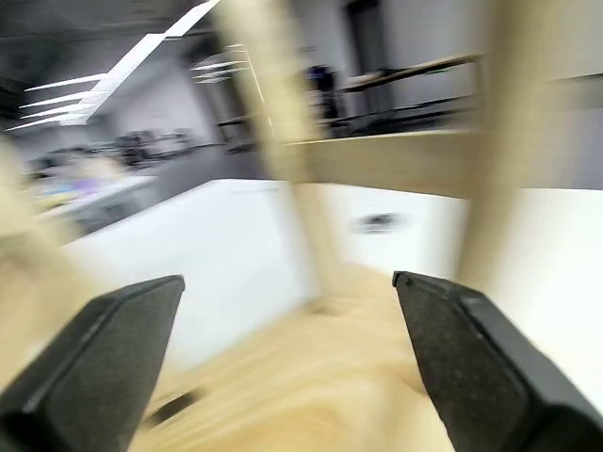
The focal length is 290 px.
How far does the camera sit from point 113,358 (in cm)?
6.4

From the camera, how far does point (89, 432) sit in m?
0.056

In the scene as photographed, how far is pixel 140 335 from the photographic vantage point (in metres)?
0.074

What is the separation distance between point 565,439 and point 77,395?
0.282 ft

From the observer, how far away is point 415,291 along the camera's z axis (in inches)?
3.46

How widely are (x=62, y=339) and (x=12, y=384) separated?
0.011 m

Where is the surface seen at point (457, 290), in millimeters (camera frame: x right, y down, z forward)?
(39, 11, 71)

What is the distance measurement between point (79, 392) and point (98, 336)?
1.0cm

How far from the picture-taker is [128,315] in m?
0.069

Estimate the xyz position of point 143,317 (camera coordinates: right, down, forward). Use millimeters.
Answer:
(-41, 19, 75)

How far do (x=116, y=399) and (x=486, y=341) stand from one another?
0.265 feet

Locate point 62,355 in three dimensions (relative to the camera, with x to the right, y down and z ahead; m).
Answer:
(-0.045, 0.021, 0.054)

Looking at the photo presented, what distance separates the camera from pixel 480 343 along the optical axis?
5.9 cm

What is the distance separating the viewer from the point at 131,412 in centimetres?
6.9

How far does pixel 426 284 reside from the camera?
81mm

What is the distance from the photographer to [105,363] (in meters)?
0.061
